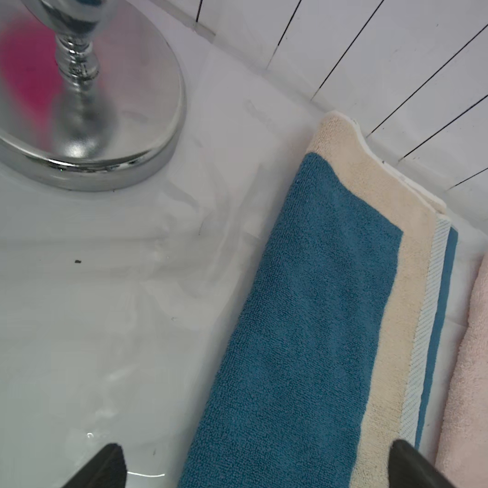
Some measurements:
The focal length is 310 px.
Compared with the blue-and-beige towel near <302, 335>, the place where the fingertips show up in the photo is lower.
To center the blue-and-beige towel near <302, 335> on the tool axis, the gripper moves 50 millimeters to the right and 58 millimeters down.
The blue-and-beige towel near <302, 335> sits 153 millimeters from the gripper's fingertips.
